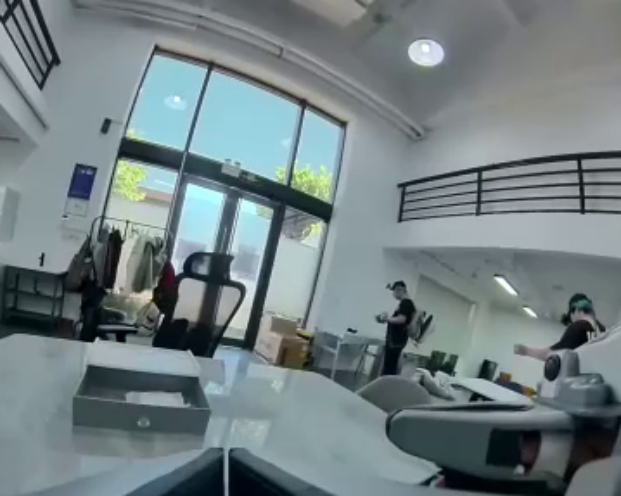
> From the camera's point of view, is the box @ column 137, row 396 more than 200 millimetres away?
Yes
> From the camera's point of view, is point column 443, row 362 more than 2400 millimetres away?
Yes
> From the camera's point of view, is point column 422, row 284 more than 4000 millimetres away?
Yes
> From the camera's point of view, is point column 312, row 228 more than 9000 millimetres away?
No
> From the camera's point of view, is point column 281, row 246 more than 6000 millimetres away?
No
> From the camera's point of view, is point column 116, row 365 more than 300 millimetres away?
Yes
